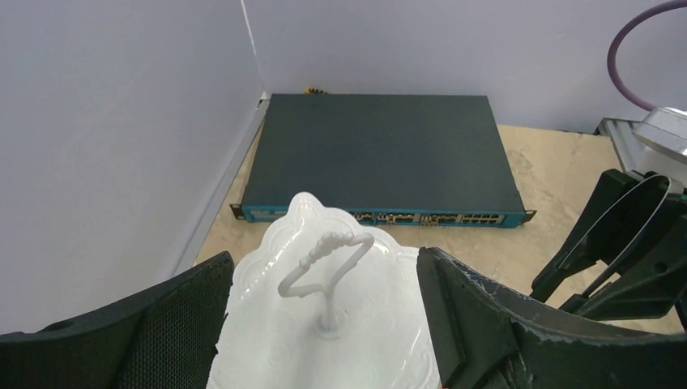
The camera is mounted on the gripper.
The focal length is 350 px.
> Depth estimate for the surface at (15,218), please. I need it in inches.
About 12.2 in.
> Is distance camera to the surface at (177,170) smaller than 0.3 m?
No.
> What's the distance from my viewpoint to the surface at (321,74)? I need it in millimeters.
Around 753 mm.
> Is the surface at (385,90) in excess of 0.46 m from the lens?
Yes.
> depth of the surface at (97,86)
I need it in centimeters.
The surface at (97,86) sits about 37.4 cm away.
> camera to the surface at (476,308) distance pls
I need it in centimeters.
8.9 cm or so.
